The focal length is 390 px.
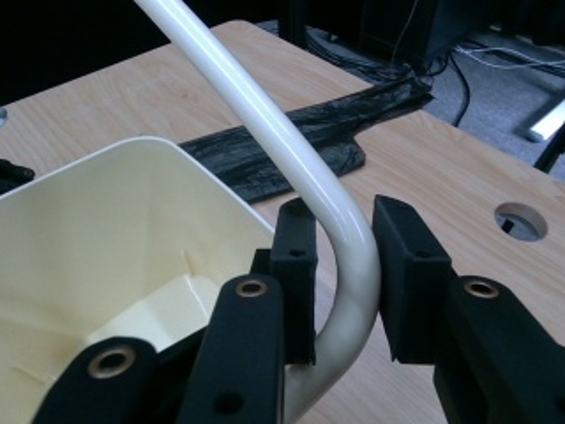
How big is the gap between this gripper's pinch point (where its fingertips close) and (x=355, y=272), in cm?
2.6

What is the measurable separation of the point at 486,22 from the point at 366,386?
2.155m

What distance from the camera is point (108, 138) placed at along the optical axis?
1.517 feet

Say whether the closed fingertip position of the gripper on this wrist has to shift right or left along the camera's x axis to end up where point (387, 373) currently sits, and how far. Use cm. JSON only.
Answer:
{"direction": "right", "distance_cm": 6.1}

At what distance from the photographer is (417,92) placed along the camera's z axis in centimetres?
48.1

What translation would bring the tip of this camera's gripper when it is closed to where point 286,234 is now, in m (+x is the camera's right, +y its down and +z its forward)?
(-0.014, -0.001, -0.025)

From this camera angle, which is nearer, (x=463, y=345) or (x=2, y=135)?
(x=463, y=345)

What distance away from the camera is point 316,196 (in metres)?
0.088

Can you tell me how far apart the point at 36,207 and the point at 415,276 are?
8.70 inches

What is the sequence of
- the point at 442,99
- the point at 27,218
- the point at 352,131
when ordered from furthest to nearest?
the point at 442,99, the point at 352,131, the point at 27,218

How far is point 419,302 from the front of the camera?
75mm

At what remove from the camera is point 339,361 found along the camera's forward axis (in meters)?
0.086

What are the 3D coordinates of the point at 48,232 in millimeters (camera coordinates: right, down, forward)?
(-138, 12, 234)

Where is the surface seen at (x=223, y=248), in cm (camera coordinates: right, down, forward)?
(-4.0, 2.5, 26.4)

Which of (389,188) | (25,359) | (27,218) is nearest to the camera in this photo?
(27,218)

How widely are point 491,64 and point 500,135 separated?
1.770 ft

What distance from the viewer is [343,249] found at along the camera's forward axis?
0.088 metres

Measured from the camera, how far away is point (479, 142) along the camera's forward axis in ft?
1.439

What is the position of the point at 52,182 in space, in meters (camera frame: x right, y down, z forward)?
(-0.127, -0.016, 0.219)

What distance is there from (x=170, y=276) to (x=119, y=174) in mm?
111

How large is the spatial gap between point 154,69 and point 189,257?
1.187ft

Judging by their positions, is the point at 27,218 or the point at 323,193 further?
the point at 27,218

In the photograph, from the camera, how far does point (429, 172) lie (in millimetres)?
409

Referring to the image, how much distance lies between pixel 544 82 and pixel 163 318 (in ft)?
6.295

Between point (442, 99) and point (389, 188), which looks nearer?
point (389, 188)

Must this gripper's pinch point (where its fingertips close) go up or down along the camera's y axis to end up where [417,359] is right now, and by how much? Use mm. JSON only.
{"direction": "down", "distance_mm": 25}

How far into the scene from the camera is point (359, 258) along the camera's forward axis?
0.087 meters
